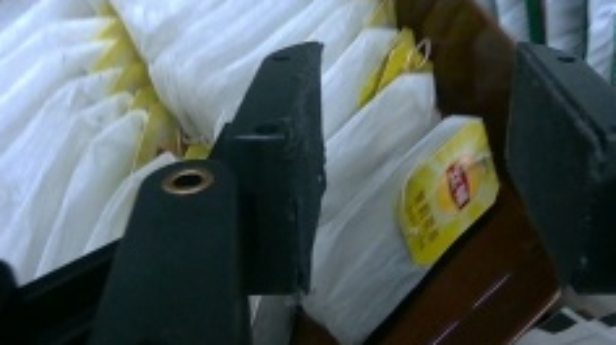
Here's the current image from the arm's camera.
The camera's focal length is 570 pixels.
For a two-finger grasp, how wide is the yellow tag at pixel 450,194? 3.1 centimeters.
